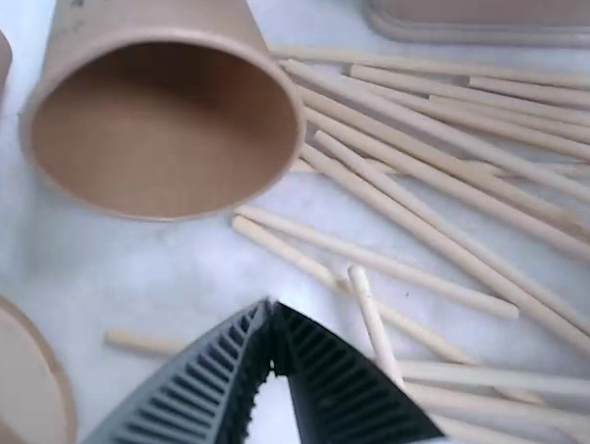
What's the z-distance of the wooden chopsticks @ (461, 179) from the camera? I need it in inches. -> 6.0 in
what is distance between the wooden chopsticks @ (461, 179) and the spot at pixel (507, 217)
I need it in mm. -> 19 mm
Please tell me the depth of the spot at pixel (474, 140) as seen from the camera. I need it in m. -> 0.155 m
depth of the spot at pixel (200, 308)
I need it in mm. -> 147 mm
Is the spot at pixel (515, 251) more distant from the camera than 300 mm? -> no
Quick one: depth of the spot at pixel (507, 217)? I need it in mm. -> 149 mm
